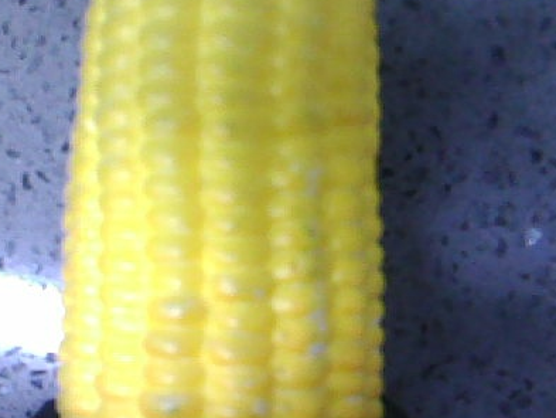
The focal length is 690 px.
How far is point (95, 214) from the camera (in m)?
0.089
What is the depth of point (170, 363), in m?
0.082
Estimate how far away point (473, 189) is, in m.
0.128
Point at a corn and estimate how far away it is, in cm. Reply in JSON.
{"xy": [221, 408], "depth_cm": 8.2}
